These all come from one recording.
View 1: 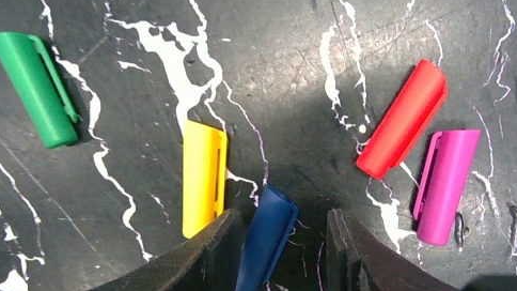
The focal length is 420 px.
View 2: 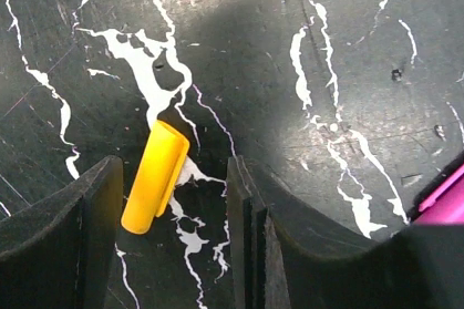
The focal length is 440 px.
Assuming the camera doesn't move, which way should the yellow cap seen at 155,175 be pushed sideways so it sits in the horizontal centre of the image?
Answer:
right
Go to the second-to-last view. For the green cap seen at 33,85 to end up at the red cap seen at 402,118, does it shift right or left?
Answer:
right
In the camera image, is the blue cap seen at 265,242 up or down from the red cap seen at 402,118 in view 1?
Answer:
down
